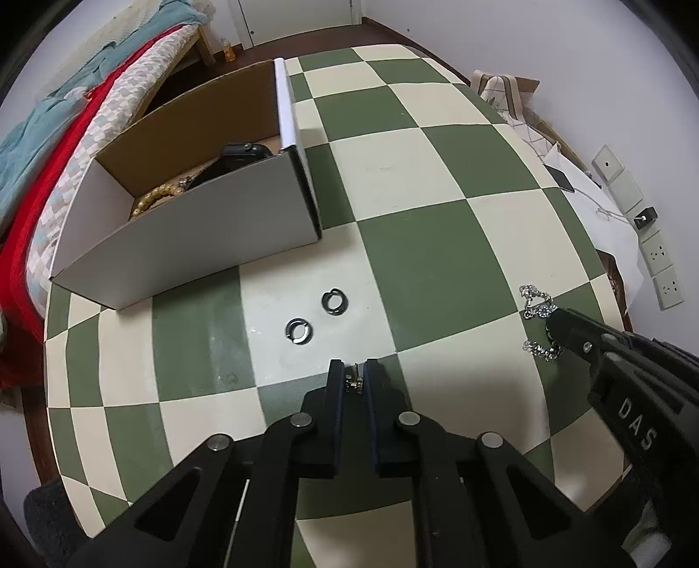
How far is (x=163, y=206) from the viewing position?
3.37 inches

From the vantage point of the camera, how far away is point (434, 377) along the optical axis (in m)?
0.124

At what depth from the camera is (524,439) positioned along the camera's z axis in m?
0.108

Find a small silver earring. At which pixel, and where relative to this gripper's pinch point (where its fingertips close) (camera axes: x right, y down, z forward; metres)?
(353,382), offset (0.001, 0.007, -0.005)

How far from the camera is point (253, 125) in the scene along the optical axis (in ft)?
0.552

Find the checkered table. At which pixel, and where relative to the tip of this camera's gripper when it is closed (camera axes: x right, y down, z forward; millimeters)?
(437, 245), offset (49, -64, 15)

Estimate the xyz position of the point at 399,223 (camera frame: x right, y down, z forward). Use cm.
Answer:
(2.8, -4.2, 15.1)

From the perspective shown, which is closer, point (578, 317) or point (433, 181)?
point (578, 317)

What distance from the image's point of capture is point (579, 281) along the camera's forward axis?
0.436 ft

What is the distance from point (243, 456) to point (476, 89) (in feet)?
2.432

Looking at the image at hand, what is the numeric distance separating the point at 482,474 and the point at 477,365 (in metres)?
0.076

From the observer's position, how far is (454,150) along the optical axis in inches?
6.65

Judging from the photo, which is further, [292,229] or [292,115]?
[292,229]

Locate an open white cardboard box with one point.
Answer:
(196,227)

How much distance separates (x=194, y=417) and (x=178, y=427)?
0.016 meters

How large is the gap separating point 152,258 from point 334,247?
103 millimetres

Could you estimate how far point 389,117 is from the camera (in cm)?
18.4

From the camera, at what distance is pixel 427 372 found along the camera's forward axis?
0.125 m

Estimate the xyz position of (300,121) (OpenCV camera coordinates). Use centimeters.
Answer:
(-4.3, -14.8, 18.9)

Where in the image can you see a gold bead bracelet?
(153, 198)

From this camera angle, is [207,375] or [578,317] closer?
[578,317]
